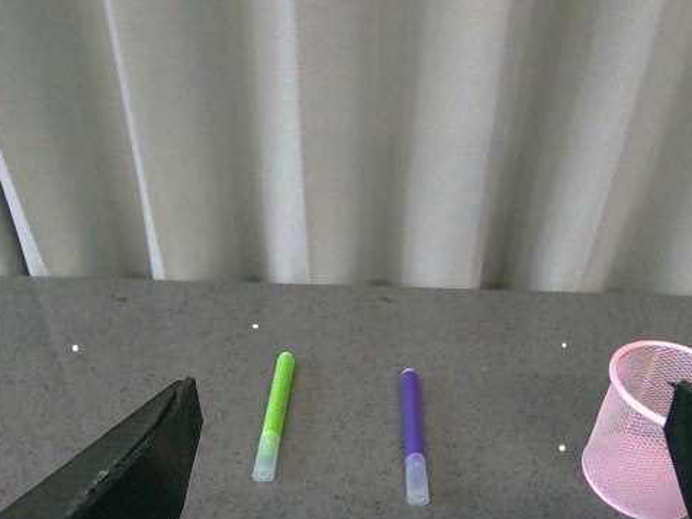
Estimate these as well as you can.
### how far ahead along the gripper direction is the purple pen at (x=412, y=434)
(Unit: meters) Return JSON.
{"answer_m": 0.257}

